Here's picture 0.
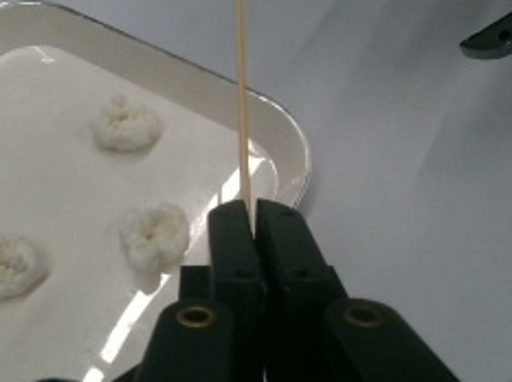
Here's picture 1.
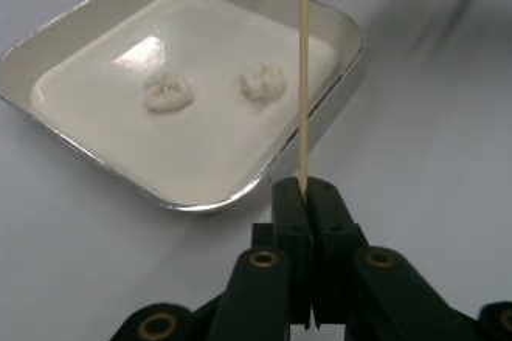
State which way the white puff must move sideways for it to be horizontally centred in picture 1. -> Right.
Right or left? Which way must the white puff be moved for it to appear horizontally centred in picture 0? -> Right.
